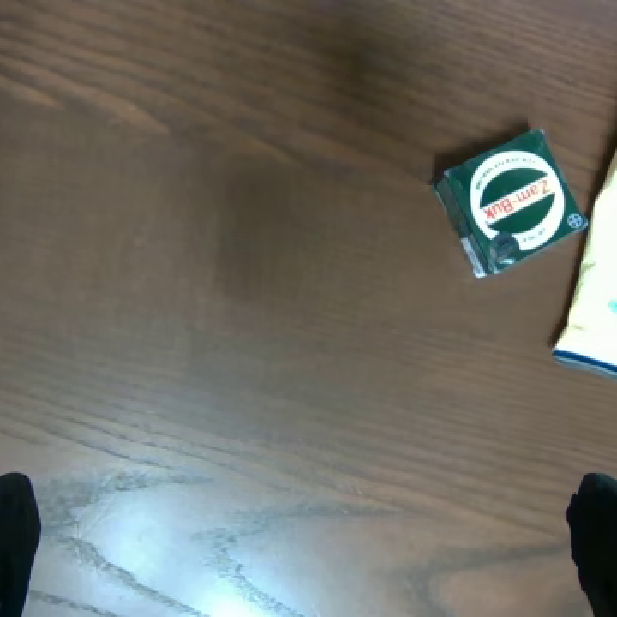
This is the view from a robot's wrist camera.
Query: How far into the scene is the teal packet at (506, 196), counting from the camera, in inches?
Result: Around 12.0 inches.
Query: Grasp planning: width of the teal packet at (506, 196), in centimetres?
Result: It measures about 6.6 centimetres.
